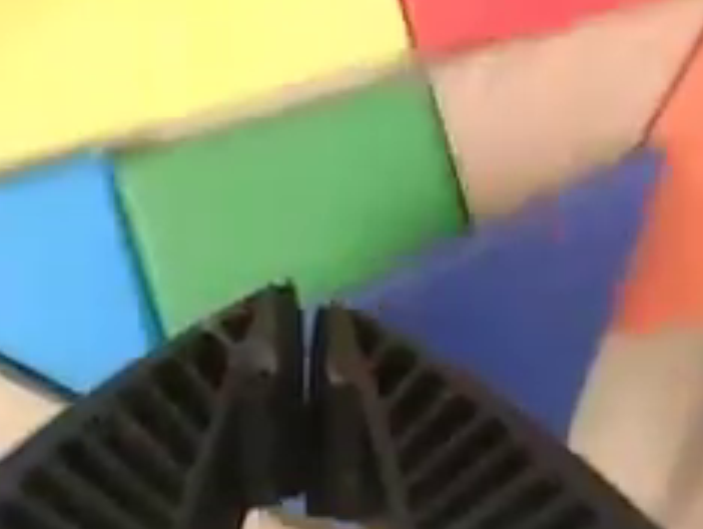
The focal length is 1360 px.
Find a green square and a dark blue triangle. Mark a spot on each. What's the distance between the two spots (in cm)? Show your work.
Green square: at (313, 193), depth ~ 14.8 cm
Dark blue triangle: at (515, 299), depth ~ 13.2 cm
Offset across the image ~ 2.2 cm
Depth offset = 14.8 - 13.2 = 1.6 cm
Distance = sqrt(offset across the image**2 + depth offset**2) = sqrt(2.2**2 + 1.6**2) = 2.7 cm
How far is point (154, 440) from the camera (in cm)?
10.5
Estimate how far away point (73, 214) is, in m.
0.147
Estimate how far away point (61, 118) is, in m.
0.147
